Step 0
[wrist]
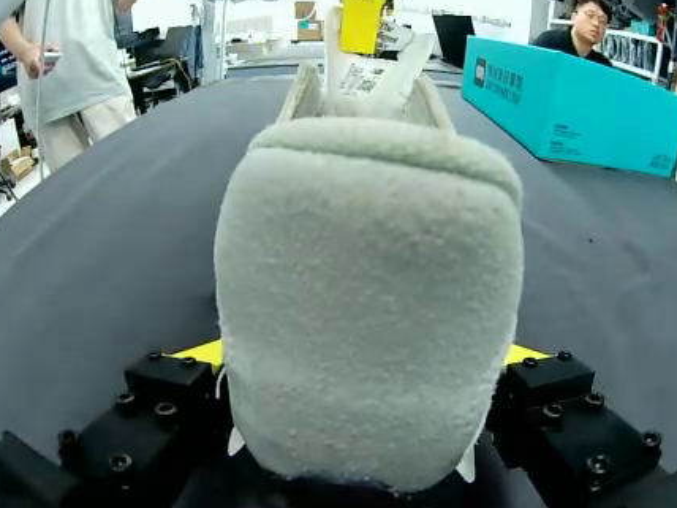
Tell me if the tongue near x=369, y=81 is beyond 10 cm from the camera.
Yep.
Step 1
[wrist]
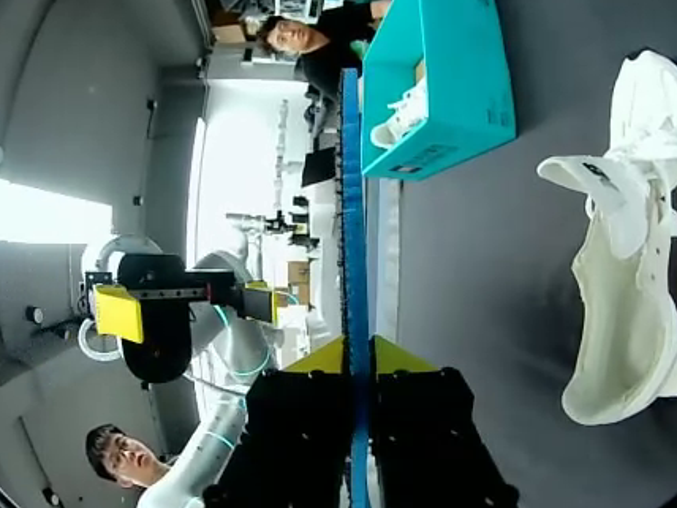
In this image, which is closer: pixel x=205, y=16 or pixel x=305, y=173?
Pixel x=305, y=173.
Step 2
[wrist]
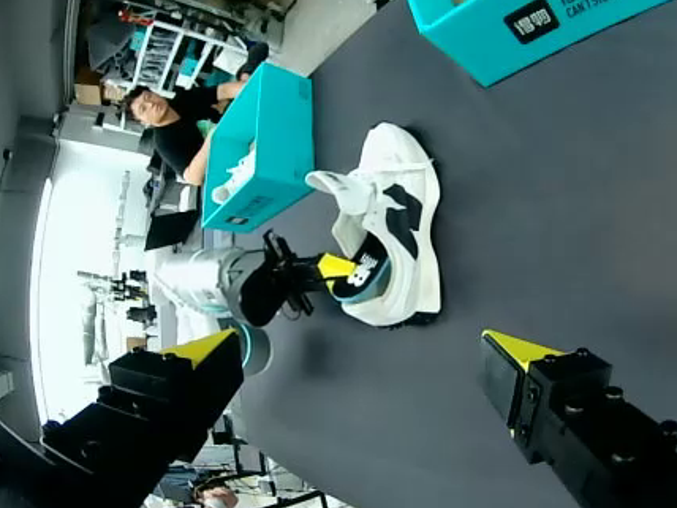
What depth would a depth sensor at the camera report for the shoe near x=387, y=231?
38.9 cm.
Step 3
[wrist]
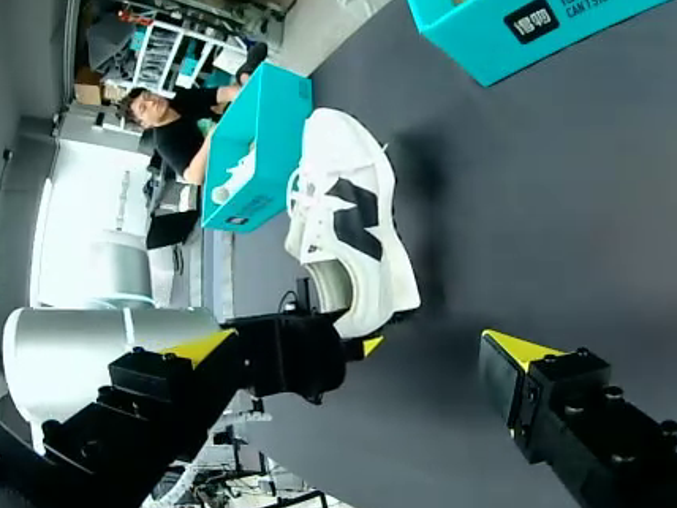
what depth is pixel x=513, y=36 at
27.1 cm.
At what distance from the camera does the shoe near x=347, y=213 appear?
36.4 cm.
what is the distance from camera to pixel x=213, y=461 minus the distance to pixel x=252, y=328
159.8 cm.
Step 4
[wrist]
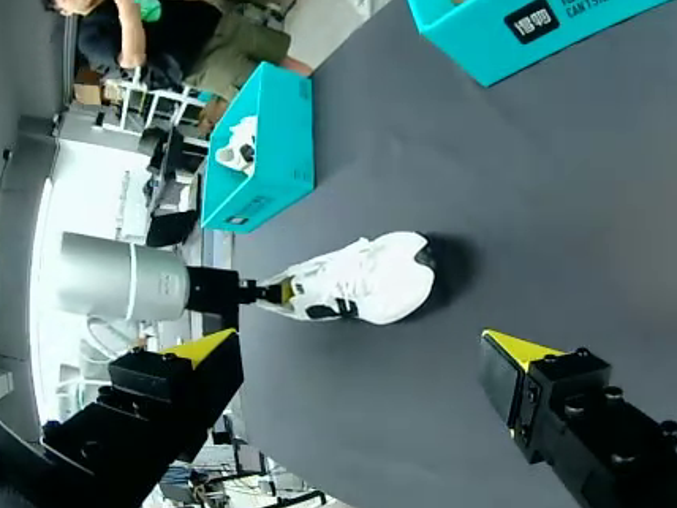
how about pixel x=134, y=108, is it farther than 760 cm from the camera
Nope.
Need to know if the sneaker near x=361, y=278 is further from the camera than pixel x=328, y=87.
Nope.
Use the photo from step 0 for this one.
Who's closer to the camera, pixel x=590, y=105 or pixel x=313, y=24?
Pixel x=590, y=105.
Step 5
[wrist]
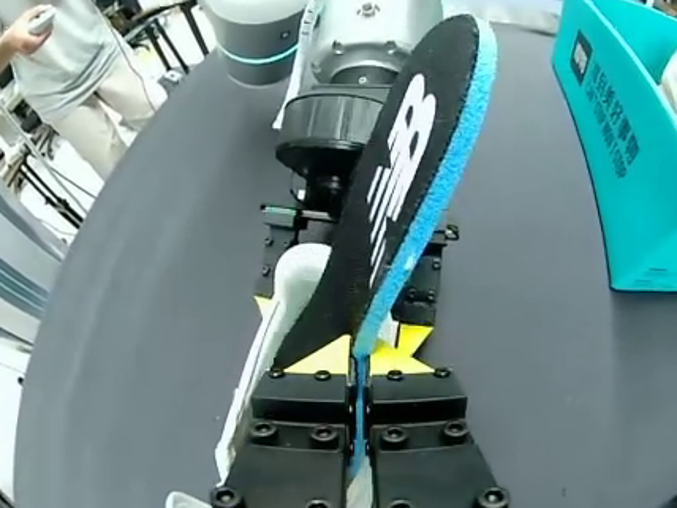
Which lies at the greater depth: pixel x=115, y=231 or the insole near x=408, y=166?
Pixel x=115, y=231.
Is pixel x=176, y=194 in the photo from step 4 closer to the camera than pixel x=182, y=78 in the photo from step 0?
Nope.
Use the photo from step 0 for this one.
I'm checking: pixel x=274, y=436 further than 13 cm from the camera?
Nope.
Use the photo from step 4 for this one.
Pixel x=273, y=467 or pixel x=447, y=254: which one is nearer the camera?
Pixel x=447, y=254.
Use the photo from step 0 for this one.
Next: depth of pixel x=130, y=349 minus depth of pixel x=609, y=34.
-189.9 cm.
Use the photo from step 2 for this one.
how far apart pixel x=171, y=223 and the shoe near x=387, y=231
141.1 cm.
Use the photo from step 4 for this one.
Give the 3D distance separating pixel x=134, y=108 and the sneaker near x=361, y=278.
521.8 cm.
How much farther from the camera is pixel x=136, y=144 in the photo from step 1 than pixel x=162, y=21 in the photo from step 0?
71.8 cm.
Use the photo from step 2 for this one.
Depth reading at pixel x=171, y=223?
148.6 cm.
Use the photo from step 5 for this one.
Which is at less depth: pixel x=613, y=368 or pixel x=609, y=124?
Pixel x=613, y=368.
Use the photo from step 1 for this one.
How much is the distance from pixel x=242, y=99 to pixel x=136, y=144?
175.8 cm.
